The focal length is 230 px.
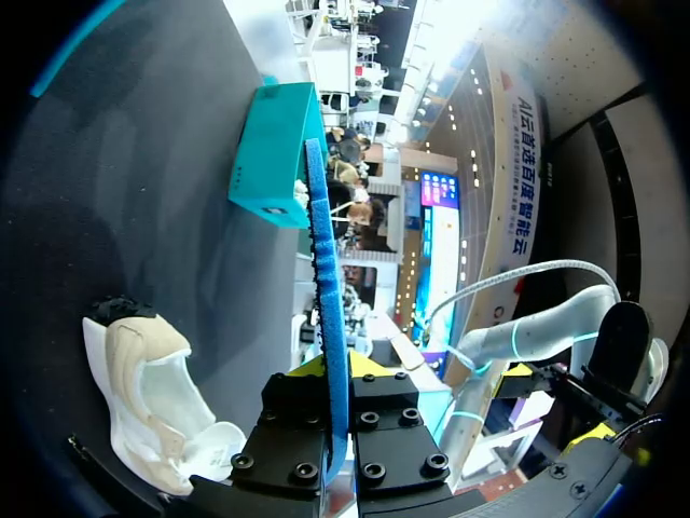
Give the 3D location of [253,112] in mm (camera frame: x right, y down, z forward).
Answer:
(-197, -334, 395)

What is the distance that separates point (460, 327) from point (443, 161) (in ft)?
16.165

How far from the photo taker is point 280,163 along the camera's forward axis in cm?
39.0

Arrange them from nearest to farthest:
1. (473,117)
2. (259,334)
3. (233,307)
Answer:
(233,307) < (259,334) < (473,117)

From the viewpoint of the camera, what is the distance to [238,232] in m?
0.467

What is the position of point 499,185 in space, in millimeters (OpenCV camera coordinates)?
(3864, -1954, 4422)

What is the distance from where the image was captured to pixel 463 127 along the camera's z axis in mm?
5425

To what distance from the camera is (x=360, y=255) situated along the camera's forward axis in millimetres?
6334

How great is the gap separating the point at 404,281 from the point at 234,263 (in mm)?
6294

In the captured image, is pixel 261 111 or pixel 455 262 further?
pixel 455 262

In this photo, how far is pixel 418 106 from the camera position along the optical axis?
17.598 feet

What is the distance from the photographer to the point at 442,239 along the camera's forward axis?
20.404ft

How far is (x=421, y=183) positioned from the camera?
243.31 inches

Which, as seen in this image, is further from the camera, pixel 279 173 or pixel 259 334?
pixel 259 334

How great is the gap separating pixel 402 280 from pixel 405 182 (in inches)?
112.29

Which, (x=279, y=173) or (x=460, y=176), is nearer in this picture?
(x=279, y=173)

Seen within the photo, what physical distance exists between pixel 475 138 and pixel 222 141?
714.7cm

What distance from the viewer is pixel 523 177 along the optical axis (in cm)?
427.2

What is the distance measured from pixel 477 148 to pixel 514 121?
5.065ft

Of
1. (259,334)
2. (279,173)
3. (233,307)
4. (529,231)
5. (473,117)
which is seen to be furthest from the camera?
(473,117)

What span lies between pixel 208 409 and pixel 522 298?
6289 millimetres

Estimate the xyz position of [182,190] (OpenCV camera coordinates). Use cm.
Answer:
(-23.5, -10.8, 26.2)

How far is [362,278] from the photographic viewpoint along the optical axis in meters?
6.439
